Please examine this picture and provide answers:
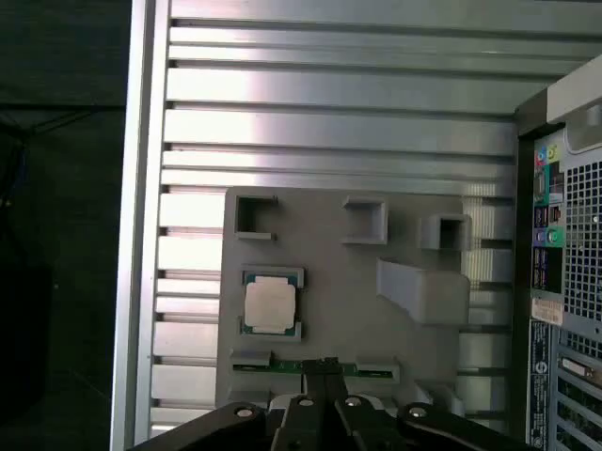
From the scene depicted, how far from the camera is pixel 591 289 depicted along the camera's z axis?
261mm

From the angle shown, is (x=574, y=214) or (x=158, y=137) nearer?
(x=574, y=214)

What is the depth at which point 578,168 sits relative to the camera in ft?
0.909

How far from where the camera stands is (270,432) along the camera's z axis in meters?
0.107

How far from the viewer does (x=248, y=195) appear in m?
0.306

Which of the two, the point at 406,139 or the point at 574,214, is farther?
the point at 406,139

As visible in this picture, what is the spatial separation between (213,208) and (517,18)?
0.341 meters

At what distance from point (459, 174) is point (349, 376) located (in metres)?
0.210

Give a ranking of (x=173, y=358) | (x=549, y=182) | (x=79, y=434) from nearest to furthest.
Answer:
(x=549, y=182)
(x=173, y=358)
(x=79, y=434)

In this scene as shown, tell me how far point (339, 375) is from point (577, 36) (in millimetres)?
404

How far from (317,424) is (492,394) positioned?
32.0cm

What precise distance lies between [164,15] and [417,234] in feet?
1.038

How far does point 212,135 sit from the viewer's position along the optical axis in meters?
0.350

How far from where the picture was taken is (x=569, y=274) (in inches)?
11.12

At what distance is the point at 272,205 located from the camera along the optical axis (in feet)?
1.122

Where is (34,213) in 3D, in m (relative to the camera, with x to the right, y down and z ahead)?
(-0.863, -0.051, 1.203)

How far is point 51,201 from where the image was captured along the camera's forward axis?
47.41 inches

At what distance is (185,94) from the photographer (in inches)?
13.85

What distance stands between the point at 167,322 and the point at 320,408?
273mm

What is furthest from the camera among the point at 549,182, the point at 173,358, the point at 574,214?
the point at 173,358

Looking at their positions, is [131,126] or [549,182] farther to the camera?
[131,126]

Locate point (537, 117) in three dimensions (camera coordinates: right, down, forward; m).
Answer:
(0.197, -0.092, 0.306)

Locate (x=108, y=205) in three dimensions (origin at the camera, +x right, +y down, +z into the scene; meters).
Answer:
(-0.616, -0.078, 1.202)
